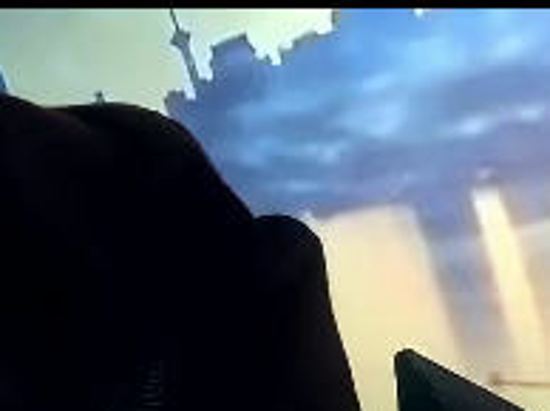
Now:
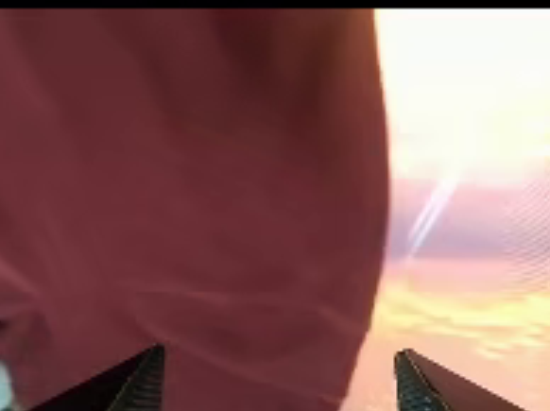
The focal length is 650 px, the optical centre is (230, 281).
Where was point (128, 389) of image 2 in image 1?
on the gripper
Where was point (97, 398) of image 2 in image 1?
on the gripper
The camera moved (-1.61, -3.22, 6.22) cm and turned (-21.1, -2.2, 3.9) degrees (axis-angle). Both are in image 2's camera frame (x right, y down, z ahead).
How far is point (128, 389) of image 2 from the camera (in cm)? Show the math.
Same point in image 1: it moves with the camera, so can't triangulate
Depth ≈ 14.4 cm
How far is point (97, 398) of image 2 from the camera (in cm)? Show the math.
Same point in image 1: it moves with the camera, so can't triangulate
Depth ≈ 14.0 cm
